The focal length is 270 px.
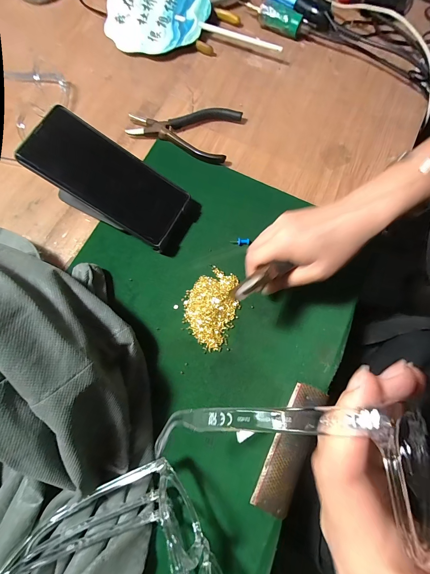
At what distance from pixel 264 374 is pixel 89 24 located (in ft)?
1.865

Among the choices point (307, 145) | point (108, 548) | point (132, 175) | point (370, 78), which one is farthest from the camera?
point (370, 78)

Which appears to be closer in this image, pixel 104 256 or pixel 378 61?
pixel 104 256

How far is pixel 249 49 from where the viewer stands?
0.396 metres

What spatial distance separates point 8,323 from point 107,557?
20.3 centimetres

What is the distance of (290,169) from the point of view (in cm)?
34.7

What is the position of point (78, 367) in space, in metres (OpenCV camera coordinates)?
(-0.099, 0.059, 0.195)

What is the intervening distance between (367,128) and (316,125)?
0.071 metres

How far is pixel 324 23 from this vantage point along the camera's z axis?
384 mm

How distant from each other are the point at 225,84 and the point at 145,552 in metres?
0.545

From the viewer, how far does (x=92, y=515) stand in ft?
0.752

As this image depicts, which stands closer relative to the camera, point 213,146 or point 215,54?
point 213,146

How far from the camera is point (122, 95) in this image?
37.9 centimetres

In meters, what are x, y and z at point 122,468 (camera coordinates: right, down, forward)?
(-0.080, 0.157, 0.233)

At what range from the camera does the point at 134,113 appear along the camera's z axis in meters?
0.372

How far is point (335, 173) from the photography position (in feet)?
1.132

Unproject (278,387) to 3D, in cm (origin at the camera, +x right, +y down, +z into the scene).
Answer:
(6.6, 10.3, 27.8)

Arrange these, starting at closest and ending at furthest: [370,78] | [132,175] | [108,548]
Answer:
[108,548] → [132,175] → [370,78]

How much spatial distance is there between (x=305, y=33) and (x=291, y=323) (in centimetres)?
42.8

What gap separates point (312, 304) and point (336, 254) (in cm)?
9.1

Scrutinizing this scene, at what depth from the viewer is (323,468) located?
10.4 cm

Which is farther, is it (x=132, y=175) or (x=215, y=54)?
(x=215, y=54)

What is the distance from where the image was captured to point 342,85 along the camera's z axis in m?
0.385
